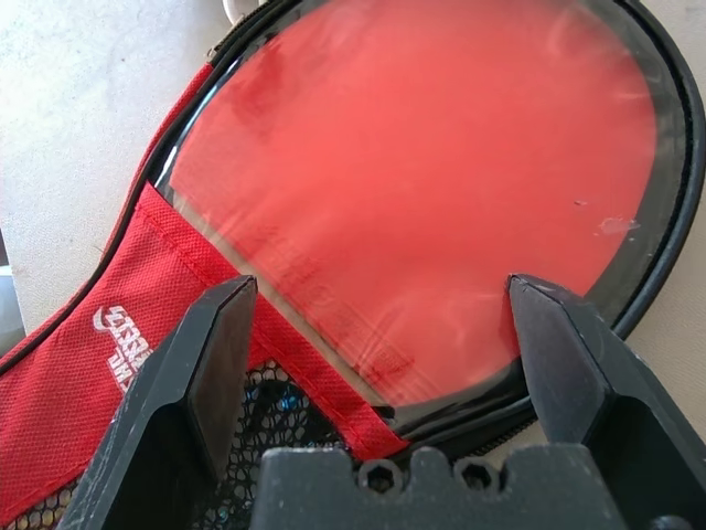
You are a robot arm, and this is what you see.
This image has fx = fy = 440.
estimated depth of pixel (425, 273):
0.137 m
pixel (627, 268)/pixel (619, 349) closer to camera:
pixel (619, 349)
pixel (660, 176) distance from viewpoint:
0.132 m
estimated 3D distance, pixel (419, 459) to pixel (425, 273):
0.081 m
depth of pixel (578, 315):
0.091 m
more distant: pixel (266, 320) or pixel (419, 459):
pixel (266, 320)
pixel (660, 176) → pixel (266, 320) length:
0.129 m
